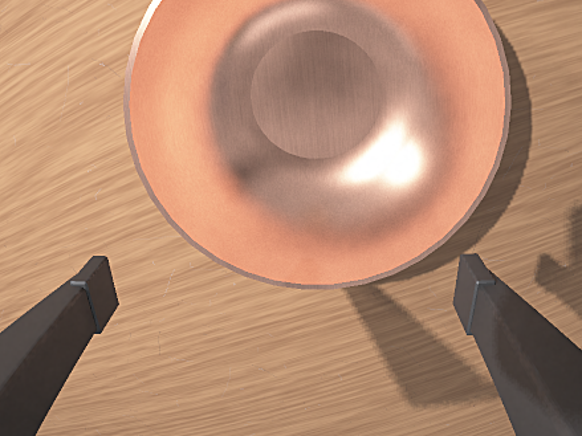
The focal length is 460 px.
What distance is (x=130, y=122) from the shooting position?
7.40 inches

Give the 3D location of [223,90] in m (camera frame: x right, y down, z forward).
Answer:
(-0.035, -0.066, 0.229)

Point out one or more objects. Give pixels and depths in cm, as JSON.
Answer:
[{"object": "bowl", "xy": [317, 100], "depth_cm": 23.4}]

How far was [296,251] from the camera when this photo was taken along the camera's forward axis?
0.762 feet

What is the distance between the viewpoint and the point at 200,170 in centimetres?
22.8

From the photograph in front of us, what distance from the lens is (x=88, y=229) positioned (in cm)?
27.3

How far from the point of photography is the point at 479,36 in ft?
0.578

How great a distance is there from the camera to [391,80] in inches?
8.93

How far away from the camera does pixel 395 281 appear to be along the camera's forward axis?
0.282 m

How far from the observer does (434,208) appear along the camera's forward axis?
0.217m
